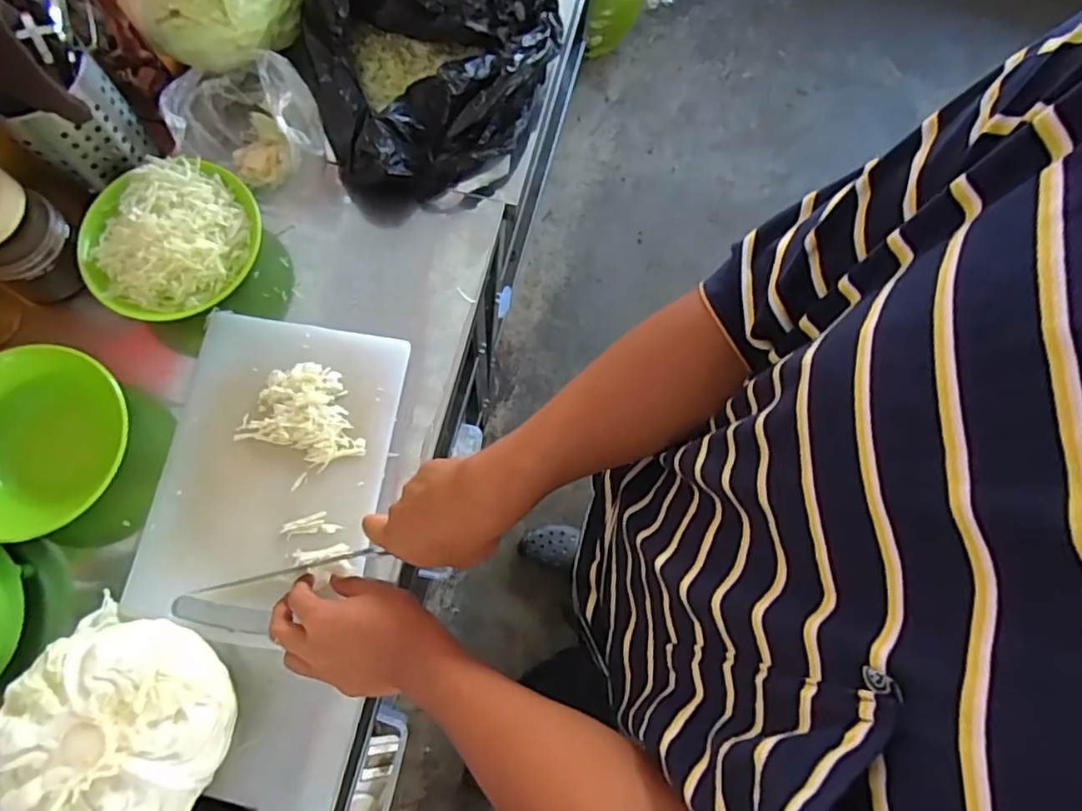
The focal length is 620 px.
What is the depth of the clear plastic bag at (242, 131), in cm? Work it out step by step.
Edge pixels: (175, 148), (317, 107)
Actual size ≈ 15.4 cm
Size in the image = √((317 − 175)² + (148 − 107)²) = 148 px
Depth = focal length × actual size ÷ size in the image = 620 × 15.4 ÷ 148 = 64.5 cm
